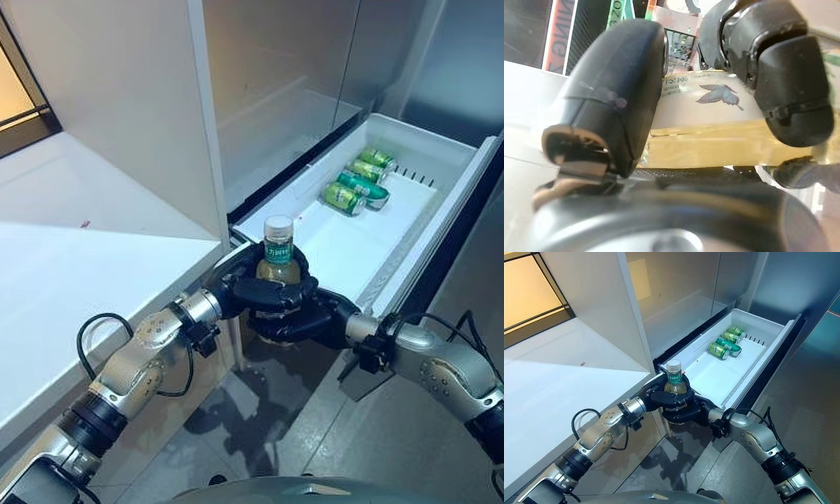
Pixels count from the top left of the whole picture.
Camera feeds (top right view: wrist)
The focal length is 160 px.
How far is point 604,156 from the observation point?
0.179 ft

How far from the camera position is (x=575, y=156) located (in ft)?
0.177

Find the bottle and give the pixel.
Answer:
(714,121)
